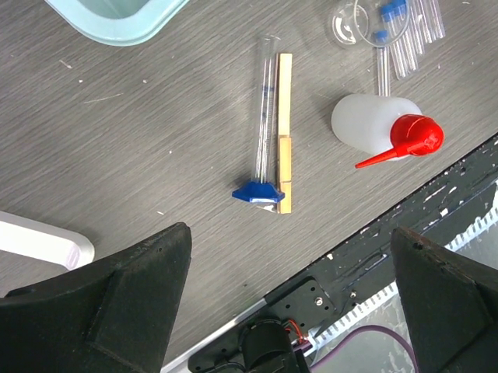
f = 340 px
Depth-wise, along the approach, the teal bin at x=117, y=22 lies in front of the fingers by 108 mm.
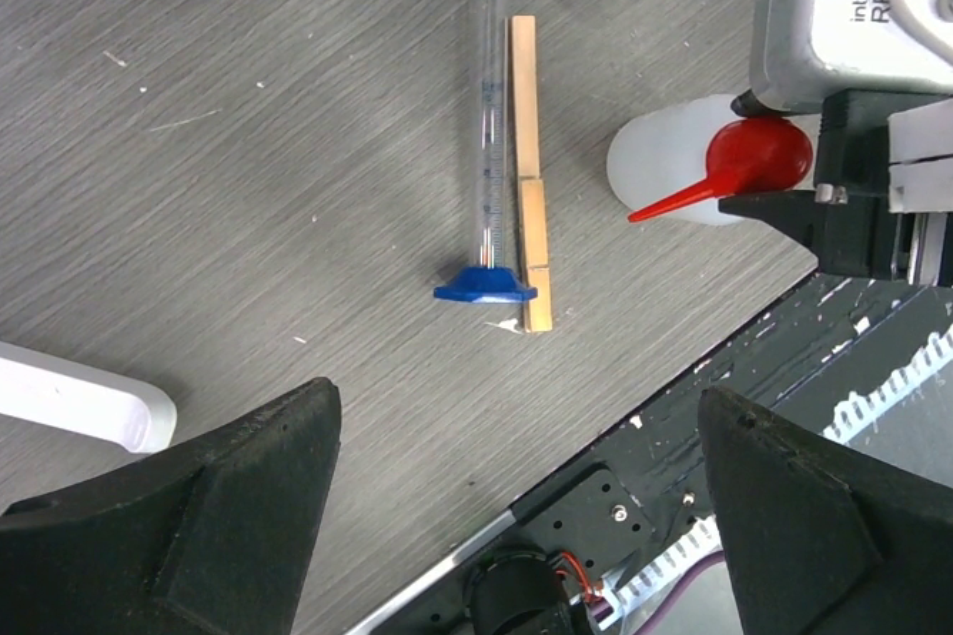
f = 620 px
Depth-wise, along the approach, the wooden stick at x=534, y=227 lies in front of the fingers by 182 mm.
